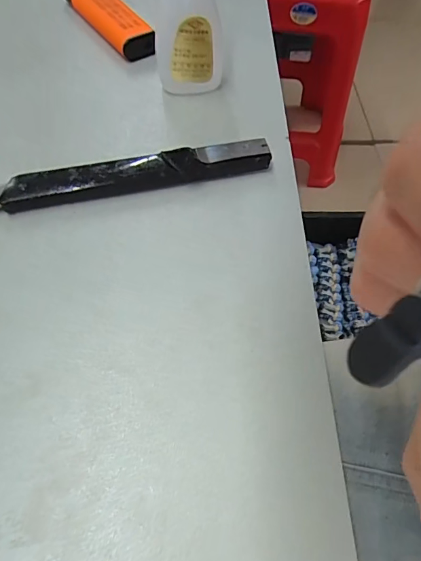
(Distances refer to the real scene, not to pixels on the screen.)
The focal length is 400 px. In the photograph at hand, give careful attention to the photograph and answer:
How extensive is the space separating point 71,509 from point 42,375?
0.047m

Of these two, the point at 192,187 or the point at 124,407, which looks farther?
the point at 192,187

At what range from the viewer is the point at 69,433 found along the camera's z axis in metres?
0.132

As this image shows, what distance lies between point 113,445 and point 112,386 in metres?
0.021

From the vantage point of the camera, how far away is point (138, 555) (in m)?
0.113

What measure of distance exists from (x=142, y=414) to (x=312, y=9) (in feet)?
3.351

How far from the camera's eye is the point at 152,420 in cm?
13.5

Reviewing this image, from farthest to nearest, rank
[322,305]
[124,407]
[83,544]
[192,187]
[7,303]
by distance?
[322,305] → [192,187] → [7,303] → [124,407] → [83,544]

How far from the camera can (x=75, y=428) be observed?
13.3 cm

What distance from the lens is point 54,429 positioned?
132mm

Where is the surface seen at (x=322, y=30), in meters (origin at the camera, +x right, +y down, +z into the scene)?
(0.260, -0.567, 0.969)

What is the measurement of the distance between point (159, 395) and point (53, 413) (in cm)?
3.6

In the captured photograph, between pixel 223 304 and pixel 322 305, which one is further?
pixel 322 305

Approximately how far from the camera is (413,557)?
9.56 inches

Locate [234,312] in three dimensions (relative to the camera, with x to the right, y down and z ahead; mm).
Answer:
(10, 13, 159)

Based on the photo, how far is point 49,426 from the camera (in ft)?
0.434

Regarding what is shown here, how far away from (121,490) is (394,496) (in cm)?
22.3

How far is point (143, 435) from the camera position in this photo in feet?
0.434

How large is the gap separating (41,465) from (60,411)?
1.8 centimetres

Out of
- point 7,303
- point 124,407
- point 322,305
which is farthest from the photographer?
point 322,305

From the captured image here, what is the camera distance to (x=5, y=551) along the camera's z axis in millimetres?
112

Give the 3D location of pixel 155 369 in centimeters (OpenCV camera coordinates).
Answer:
(-2.0, 3.3, 14.5)

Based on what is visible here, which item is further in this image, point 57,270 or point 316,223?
point 316,223
